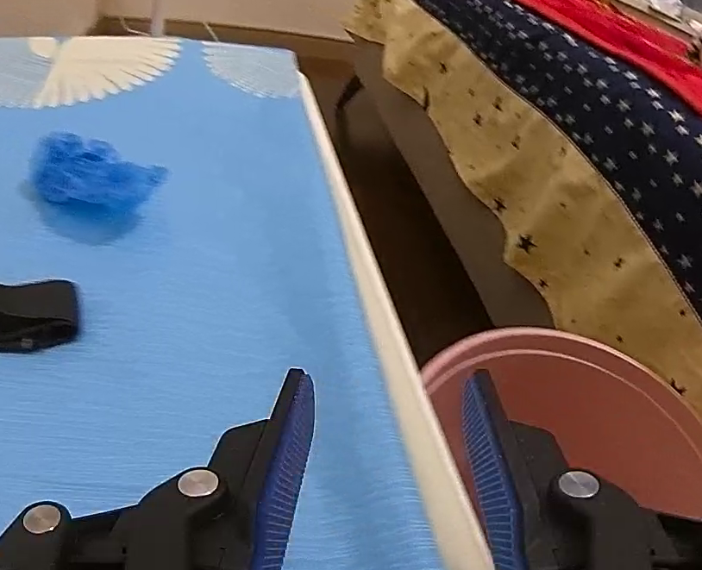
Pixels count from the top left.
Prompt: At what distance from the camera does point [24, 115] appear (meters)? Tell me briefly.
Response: In camera coordinates, point [24, 115] has a depth of 0.357 m.

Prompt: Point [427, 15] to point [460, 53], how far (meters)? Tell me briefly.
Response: As the crow flies, point [427, 15] to point [460, 53] is 0.154 m.

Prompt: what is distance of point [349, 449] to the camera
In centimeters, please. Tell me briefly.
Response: Point [349, 449] has a depth from the camera of 20.9 cm.

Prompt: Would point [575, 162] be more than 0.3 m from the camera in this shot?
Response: yes

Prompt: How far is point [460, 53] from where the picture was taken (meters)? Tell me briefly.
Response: Point [460, 53] appears at a camera distance of 0.676 m.

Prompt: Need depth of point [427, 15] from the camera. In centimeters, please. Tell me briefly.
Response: The distance from the camera to point [427, 15] is 77.5 cm.

